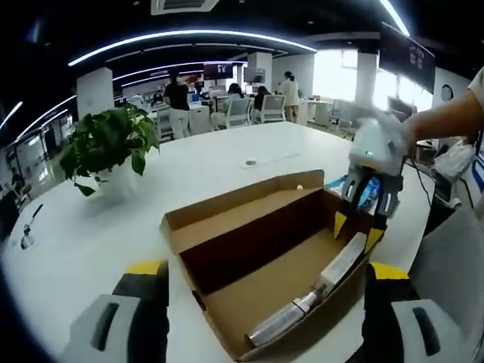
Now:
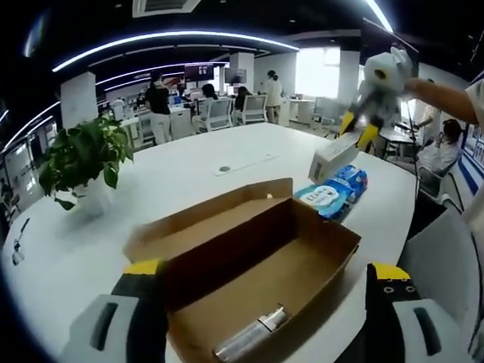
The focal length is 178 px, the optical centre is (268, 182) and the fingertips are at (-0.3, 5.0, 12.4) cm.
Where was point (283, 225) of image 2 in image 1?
[314, 214]
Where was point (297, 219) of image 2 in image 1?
[327, 209]
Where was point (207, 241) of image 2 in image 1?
[240, 226]
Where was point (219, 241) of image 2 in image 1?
[252, 227]
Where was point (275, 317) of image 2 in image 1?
[308, 299]
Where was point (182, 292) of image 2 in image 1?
[215, 276]
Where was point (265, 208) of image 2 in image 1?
[297, 197]
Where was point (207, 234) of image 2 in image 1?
[240, 220]
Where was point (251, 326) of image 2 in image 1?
[286, 308]
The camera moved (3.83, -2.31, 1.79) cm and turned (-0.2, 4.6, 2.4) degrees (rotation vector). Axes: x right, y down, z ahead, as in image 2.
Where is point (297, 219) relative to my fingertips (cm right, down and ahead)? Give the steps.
In image 1: (327, 209)
Lens distortion: too large to triangulate
Depth ≈ 33.9 cm
Right of the camera ≈ 5.8 cm
Down from the camera ≈ 7.3 cm
Offset = (right, down, depth) − fingertips = (5.8, 7.3, 33.9) − (-0.3, 5.0, 12.4) = (6.1, 2.3, 21.5) cm
If I closed now, would that point be between the fingertips? no
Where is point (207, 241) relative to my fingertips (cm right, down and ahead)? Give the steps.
In image 1: (240, 226)
Lens distortion: too large to triangulate
Depth ≈ 23.4 cm
Right of the camera ≈ -8.7 cm
Down from the camera ≈ 8.5 cm
Offset = (right, down, depth) − fingertips = (-8.7, 8.5, 23.4) − (-0.3, 5.0, 12.4) = (-8.4, 3.5, 11.0) cm
If I closed now, would that point be between the fingertips? no
